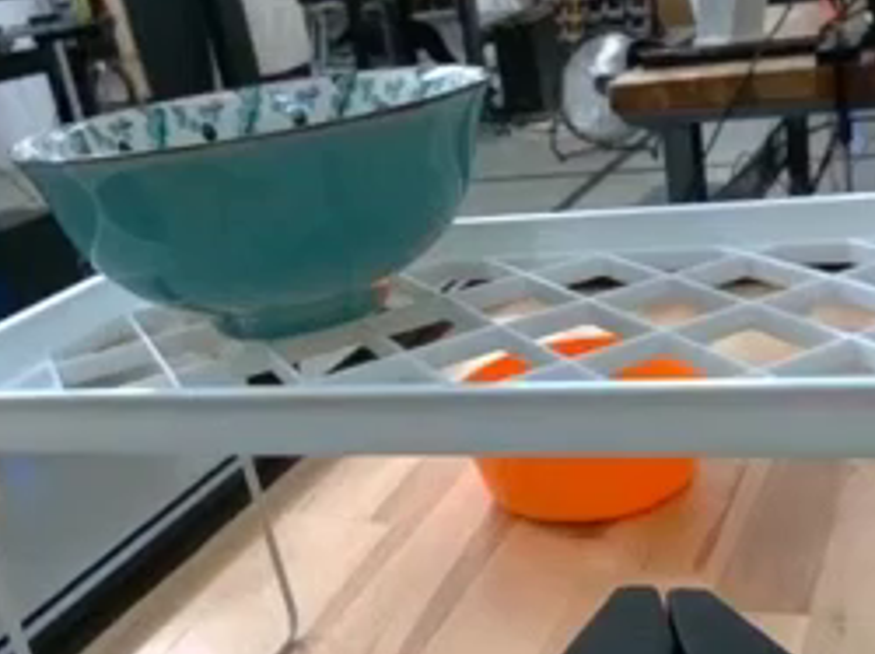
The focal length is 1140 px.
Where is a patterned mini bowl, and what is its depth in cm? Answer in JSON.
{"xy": [253, 197], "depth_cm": 25.7}
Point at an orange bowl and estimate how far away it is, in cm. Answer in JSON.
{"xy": [554, 491], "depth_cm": 45.8}
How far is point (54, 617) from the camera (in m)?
0.437
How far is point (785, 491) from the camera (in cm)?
45.8
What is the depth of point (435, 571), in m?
0.442
